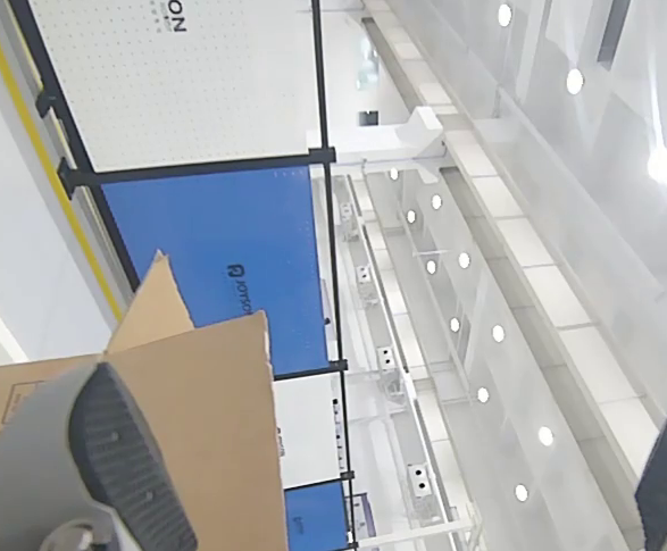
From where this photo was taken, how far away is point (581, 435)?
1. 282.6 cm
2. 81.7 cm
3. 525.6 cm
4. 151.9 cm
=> 3.
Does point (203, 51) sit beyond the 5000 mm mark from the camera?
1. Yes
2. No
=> 2.
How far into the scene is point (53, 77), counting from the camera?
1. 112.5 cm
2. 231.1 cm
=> 2.
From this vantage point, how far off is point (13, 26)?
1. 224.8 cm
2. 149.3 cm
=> 1.
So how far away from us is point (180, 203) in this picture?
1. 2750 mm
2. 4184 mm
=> 1.
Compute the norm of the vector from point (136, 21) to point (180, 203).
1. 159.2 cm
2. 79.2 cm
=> 2.
